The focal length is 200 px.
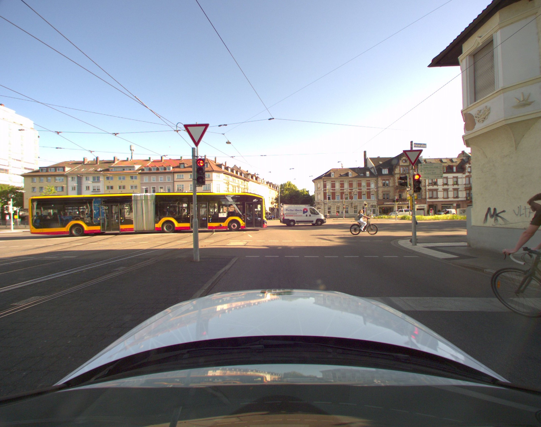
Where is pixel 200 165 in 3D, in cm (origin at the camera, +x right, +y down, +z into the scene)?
(-227, -142, 625)

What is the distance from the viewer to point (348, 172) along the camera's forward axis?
58160 millimetres

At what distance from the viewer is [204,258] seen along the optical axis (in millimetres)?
6614

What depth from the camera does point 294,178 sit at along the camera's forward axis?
23.8 meters

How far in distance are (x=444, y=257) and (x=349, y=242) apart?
3.94 m

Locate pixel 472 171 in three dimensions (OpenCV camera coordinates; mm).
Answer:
(7351, -1477, 7501)

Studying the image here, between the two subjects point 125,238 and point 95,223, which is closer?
point 125,238

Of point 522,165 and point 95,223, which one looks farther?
point 95,223

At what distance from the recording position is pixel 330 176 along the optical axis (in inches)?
2292

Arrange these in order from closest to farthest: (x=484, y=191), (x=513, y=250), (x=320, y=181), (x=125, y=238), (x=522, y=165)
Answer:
(x=513, y=250) → (x=522, y=165) → (x=484, y=191) → (x=125, y=238) → (x=320, y=181)

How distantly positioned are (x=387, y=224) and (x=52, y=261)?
24431 mm

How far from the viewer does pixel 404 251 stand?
308 inches

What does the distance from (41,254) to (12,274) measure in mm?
3942

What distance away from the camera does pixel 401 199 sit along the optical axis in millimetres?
55685

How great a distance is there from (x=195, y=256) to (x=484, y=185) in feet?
34.2

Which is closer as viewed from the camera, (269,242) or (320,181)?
(269,242)

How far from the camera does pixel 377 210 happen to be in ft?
188

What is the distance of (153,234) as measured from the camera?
51.7ft

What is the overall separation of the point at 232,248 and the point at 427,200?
6616 cm

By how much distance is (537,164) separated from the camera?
5619 mm

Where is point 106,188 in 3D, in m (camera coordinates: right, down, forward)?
(-48.79, -6.88, 58.83)

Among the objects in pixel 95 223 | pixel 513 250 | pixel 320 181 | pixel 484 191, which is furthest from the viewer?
pixel 320 181

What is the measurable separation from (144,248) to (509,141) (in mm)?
13752
